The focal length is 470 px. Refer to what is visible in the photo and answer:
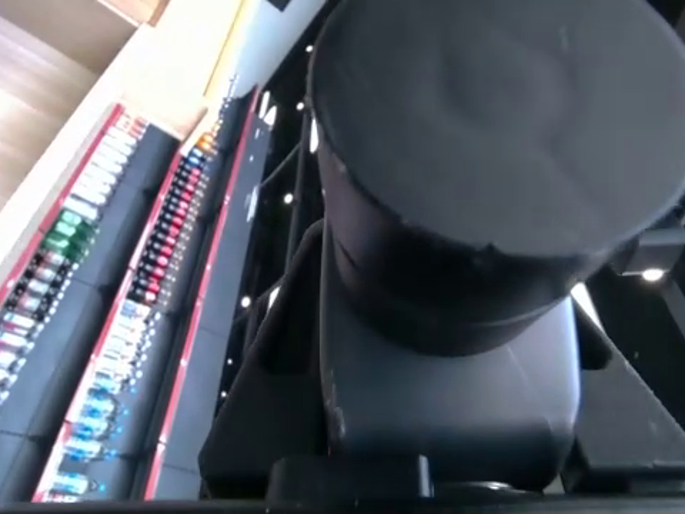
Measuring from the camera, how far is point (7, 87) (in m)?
0.833

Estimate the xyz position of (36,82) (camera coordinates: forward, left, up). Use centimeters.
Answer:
(88.0, 55.8, 32.0)

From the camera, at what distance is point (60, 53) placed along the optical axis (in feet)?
3.127

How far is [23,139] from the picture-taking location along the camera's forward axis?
799mm

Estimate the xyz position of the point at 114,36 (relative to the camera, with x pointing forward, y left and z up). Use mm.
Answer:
(935, 445, 433)

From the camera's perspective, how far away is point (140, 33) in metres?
0.906

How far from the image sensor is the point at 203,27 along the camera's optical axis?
1.407 m

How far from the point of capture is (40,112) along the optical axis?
84.7 cm

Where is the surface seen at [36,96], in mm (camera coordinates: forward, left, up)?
(862, 547, 288)

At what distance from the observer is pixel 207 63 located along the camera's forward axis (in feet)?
4.313

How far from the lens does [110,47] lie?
94.9 cm

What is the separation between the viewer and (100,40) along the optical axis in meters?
0.939
